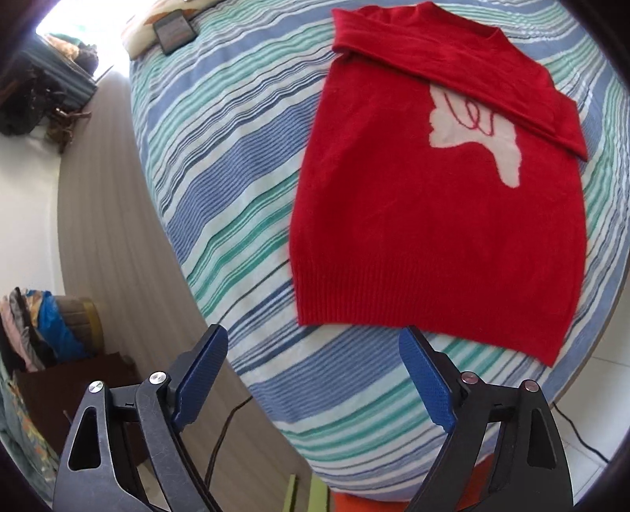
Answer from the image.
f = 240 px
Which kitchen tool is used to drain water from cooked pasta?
A colander
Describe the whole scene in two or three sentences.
A red knit sweater with a pale patch on it lies on a surface covered in blue, green and white striped fabric. Two dark gripper fingers with blue pads reach in from the bottom of the view. A dark phone-like object rests near the far left corner of the fabric, and assorted items sit along the left side of the room.
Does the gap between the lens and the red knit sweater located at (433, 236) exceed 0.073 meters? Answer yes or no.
Yes
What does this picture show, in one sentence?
It shows a gripper in front of a red sweater laid out on a striped cloth surface.
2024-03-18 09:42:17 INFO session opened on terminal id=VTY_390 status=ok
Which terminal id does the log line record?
The log line records the terminal id VTY_390.
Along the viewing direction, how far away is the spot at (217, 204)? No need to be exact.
0.21 meters
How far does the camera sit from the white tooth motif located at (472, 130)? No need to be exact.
0.18 meters
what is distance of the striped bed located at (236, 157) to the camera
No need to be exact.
0.21 meters
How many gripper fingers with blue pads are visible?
Two
